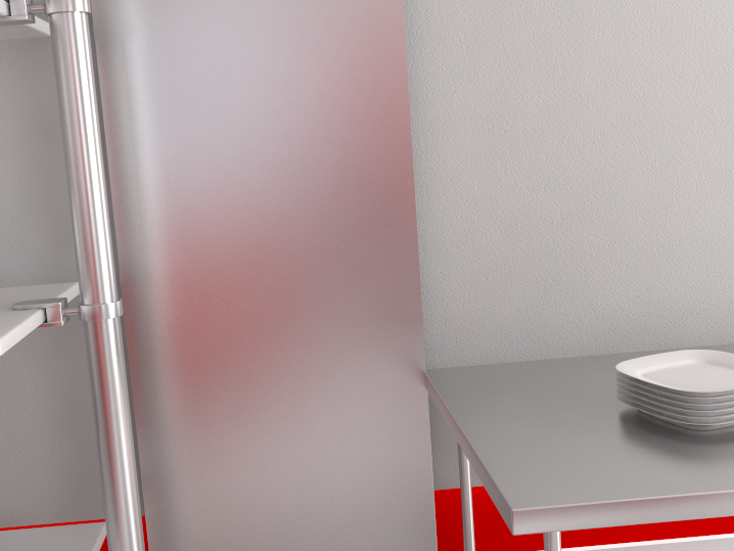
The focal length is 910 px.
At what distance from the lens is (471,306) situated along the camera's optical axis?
1927mm

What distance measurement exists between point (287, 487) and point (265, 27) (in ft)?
3.05

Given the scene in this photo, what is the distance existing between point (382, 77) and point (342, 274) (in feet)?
1.30

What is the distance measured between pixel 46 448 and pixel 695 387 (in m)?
1.28

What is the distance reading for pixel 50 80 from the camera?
177 centimetres

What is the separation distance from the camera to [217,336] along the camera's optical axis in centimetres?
181

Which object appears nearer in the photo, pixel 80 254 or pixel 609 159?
pixel 80 254

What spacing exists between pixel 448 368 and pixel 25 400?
89 centimetres

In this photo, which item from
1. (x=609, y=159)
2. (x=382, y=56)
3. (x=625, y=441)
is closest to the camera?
(x=625, y=441)

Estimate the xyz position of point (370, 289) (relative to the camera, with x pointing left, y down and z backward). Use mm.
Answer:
(-7, 29, -1831)

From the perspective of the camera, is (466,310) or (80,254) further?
(466,310)

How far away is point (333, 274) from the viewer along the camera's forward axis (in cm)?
182

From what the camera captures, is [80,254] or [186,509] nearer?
[80,254]

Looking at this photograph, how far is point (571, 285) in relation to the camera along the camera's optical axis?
6.37 ft

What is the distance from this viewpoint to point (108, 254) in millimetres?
1514

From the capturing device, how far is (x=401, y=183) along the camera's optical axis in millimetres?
1804

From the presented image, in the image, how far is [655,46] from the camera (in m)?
1.88

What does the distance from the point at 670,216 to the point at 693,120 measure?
20cm

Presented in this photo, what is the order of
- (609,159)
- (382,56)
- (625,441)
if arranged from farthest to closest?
(609,159), (382,56), (625,441)

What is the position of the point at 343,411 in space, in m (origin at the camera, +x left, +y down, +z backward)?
(0.05, 0.28, -1.86)

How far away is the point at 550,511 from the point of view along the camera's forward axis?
46.9 inches

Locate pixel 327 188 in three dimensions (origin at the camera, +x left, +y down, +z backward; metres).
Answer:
(0.08, -0.17, -1.79)

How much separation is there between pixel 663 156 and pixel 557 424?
71 cm
